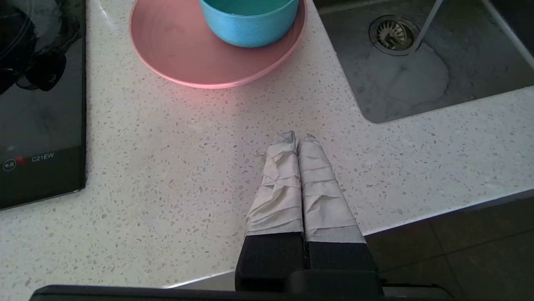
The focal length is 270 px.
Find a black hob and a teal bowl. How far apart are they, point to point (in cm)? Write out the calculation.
Black hob: pixel (37, 105), depth ~ 29.6 cm
Teal bowl: pixel (250, 24), depth ~ 26.8 cm
Offset across the image ~ 25.2 cm
Depth offset = 29.6 - 26.8 = 2.8 cm
Straight-line distance = sqrt(offset across the image**2 + depth offset**2) = sqrt(25.2**2 + 2.8**2) = 25.4 cm
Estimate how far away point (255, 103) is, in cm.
29.6
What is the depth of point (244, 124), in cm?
28.8
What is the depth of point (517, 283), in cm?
97.9
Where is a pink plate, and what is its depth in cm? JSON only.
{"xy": [187, 54], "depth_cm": 31.1}
